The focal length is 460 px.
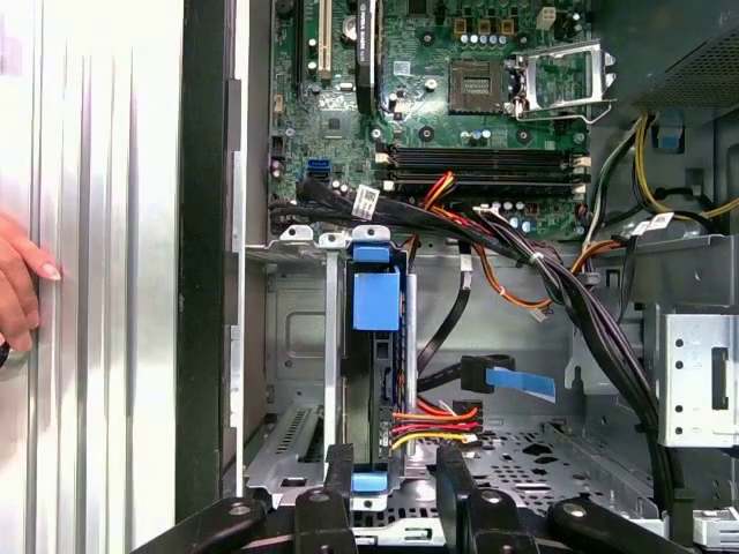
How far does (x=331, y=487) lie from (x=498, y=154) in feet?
0.971

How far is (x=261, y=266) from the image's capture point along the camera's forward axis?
0.346 metres

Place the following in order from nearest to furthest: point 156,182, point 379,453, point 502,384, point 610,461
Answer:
point 502,384
point 379,453
point 610,461
point 156,182

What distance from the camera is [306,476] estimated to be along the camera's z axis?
0.226 meters

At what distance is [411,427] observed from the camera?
210 mm

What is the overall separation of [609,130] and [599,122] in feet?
0.045

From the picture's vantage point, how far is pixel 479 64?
351 millimetres

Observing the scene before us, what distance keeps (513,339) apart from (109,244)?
0.335 meters

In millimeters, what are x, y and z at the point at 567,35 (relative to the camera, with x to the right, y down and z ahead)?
(155, -191, 351)

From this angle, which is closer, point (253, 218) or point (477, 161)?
point (253, 218)

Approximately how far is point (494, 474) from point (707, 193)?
0.281 metres

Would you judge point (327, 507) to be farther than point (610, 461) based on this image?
No

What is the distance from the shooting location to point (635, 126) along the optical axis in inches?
13.54

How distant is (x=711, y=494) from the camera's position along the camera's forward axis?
0.726ft

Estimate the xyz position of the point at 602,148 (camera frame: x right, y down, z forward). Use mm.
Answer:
(187, -106, 362)

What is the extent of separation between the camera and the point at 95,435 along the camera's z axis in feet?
1.199

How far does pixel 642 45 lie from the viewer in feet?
0.966

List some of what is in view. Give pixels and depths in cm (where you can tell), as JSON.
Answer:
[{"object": "blue-tabbed black cable", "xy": [508, 382]}, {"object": "blue-framed silver hard disk", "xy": [378, 302], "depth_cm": 21.0}]
